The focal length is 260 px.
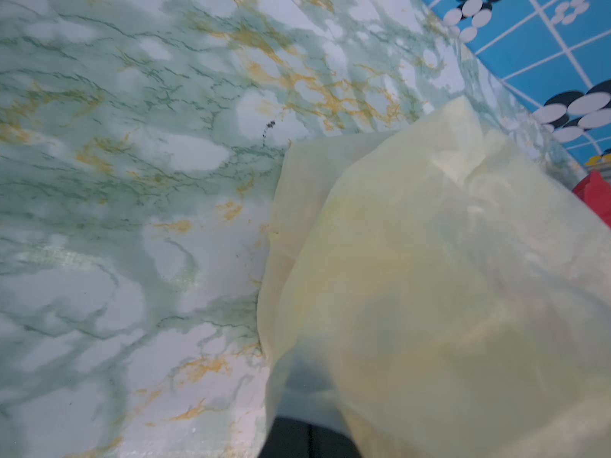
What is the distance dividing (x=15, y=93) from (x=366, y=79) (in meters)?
0.255

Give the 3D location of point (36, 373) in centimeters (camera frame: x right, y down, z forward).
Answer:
(-12.6, 6.3, 12.6)

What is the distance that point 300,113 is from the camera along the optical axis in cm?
21.0

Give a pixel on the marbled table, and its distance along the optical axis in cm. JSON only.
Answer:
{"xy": [83, 237], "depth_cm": 13.7}

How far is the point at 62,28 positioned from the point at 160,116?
0.061 metres

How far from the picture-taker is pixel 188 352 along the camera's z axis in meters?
0.158

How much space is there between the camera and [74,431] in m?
0.132

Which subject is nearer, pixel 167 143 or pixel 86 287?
pixel 86 287

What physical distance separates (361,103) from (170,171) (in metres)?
0.182

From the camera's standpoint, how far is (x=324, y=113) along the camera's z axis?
0.728 feet

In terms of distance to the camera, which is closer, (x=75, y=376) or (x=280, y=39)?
(x=75, y=376)

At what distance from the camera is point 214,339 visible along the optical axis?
0.165m

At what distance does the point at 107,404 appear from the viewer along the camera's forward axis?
138mm

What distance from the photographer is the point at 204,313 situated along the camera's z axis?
0.163m

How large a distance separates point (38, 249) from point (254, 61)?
0.569 feet

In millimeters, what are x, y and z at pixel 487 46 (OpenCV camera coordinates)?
(295, -277, 397)

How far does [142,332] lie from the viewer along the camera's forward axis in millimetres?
147

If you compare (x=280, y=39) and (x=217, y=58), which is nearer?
(x=217, y=58)
